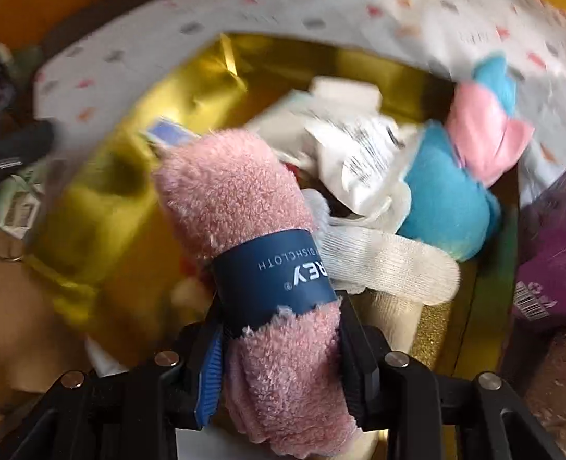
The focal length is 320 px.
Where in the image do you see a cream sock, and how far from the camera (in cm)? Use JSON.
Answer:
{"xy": [392, 265], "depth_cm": 14.4}

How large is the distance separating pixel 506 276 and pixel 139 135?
0.278 m

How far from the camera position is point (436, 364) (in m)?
0.167

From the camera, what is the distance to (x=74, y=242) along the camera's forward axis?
205mm

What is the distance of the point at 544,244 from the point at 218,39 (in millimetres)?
313

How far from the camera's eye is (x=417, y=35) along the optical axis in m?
0.309

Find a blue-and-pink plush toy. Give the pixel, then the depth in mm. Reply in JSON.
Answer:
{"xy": [450, 182], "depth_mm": 151}

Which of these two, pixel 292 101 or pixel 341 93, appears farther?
pixel 341 93

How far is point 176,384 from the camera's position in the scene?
7.4cm

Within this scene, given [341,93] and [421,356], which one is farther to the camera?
[341,93]

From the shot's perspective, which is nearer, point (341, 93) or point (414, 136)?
point (414, 136)

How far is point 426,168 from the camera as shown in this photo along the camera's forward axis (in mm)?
155

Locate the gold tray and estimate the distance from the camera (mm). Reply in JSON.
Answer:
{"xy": [95, 213], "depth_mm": 216}

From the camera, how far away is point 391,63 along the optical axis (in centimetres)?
23.0

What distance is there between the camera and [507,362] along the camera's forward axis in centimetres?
16.3

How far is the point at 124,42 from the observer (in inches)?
15.25

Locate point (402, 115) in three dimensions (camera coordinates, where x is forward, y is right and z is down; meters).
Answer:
(0.260, 0.108, -0.102)

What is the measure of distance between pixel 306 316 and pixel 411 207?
3.86 inches

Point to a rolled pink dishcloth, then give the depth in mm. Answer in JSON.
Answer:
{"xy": [236, 191], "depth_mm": 105}

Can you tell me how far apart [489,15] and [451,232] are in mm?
429

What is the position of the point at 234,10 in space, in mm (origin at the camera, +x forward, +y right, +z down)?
(393, -73, -327)
